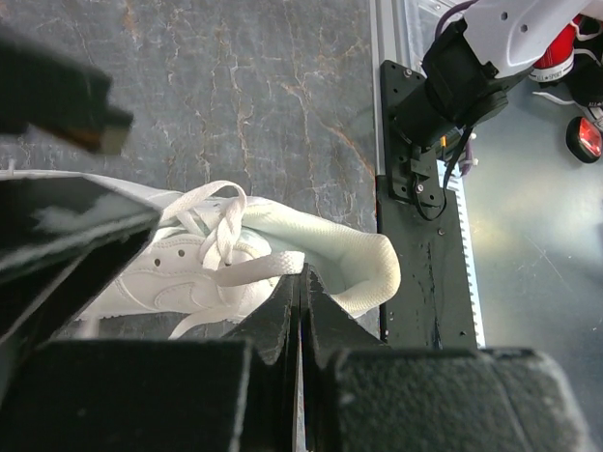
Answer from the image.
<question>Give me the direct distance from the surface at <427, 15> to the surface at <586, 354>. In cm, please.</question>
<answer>around 52.8 centimeters</answer>
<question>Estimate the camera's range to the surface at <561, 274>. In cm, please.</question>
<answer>around 49.7 centimeters</answer>
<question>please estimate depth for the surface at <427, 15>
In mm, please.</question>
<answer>around 586 millimeters</answer>
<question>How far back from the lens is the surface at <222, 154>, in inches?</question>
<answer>around 13.7 inches</answer>
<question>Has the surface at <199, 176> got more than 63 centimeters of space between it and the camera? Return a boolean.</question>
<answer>false</answer>
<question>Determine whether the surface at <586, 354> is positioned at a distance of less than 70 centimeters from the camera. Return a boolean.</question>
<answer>true</answer>
